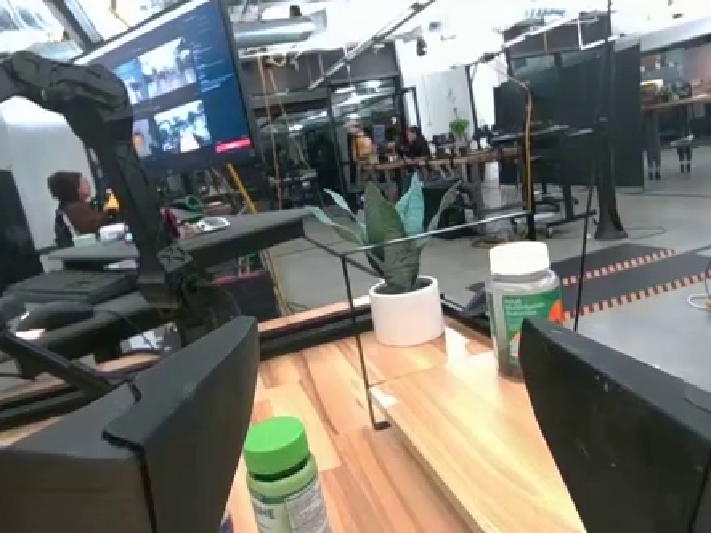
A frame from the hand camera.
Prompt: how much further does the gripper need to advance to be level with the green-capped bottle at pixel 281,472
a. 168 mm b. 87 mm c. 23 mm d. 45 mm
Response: a.

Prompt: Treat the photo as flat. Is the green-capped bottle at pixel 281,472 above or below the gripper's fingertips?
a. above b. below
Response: b.

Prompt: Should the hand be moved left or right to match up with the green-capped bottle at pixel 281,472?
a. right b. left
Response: b.

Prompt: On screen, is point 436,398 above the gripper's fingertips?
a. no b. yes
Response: a.

